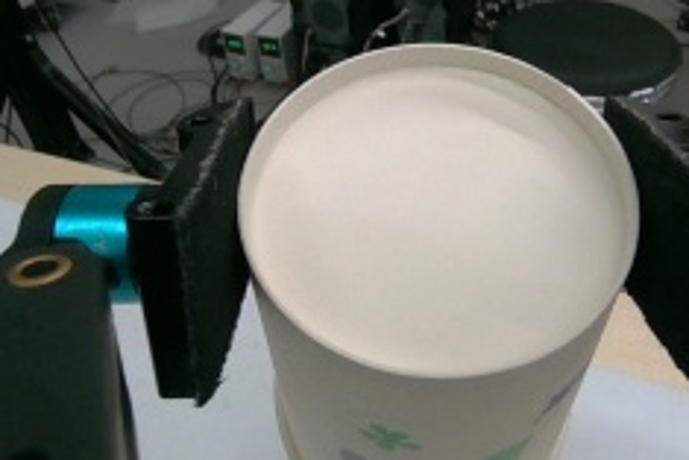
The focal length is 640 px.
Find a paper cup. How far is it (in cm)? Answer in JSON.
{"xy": [441, 194], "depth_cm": 9.1}
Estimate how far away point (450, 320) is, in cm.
8.1
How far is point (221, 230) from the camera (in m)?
0.09
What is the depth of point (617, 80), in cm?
96.3
